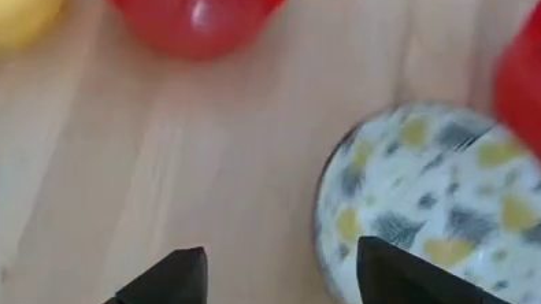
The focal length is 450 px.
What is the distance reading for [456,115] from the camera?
0.266m

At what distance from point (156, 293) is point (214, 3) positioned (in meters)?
0.234

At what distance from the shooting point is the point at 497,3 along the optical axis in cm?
31.6

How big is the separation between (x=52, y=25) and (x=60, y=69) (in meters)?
0.030

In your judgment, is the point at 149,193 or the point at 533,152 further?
the point at 533,152

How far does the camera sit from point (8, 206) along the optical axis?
0.226 m

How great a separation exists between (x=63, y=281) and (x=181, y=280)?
172 mm

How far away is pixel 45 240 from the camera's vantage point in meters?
0.223

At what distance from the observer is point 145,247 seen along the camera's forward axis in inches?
9.08

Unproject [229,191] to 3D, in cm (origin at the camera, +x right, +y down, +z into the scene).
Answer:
(-2.3, 2.2, 24.7)

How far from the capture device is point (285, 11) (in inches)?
11.34

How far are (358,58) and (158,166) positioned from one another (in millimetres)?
141

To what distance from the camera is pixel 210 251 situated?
0.236m

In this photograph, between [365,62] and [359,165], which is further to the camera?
[365,62]

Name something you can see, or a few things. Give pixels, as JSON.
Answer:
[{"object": "speckled bowl", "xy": [440, 204]}]

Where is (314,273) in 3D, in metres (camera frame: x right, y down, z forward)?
(0.023, 0.066, 0.241)

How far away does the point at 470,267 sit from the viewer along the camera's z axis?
24.6 cm
